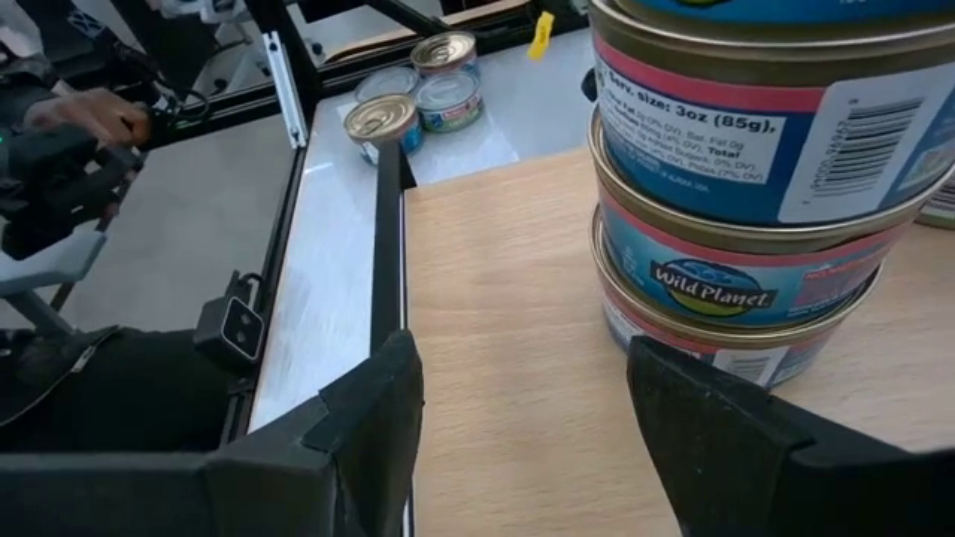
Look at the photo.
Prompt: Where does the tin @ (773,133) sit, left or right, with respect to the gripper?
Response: right

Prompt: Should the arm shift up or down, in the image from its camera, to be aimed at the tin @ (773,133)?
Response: up

